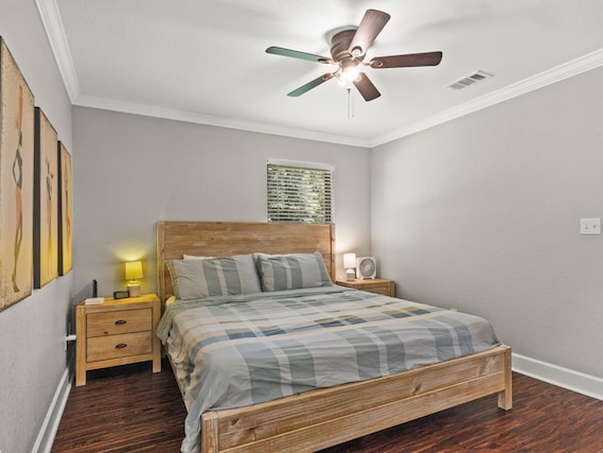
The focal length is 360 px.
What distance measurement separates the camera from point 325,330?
2232mm

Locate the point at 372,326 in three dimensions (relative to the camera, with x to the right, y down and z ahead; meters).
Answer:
(0.45, 0.63, 2.31)

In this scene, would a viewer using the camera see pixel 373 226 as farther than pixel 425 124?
Yes

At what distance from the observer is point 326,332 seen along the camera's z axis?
85.9 inches

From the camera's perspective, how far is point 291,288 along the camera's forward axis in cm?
362

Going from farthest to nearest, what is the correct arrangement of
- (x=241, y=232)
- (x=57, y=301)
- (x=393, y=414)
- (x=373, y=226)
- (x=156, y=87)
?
(x=373, y=226)
(x=241, y=232)
(x=156, y=87)
(x=57, y=301)
(x=393, y=414)

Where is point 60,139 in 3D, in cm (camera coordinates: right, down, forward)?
(-180, -65, 266)

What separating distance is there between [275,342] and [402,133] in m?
3.37

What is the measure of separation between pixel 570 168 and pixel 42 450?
13.0 ft

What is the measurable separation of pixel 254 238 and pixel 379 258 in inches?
70.6

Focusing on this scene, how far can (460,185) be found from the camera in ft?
12.4

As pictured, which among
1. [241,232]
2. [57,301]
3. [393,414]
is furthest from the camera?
[241,232]

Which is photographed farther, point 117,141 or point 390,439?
point 117,141

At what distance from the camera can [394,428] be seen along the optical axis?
2.28m

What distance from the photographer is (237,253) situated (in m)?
3.98

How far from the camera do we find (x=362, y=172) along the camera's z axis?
5.01 metres

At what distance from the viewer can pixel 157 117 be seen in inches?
144

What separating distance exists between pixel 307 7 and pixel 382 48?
2.28ft

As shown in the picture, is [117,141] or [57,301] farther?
[117,141]

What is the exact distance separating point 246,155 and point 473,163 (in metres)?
2.40

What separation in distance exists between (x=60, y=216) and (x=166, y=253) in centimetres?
121

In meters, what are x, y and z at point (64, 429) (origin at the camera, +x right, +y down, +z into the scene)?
(-1.48, 1.26, 2.22)

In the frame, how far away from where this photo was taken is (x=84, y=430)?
7.25 ft
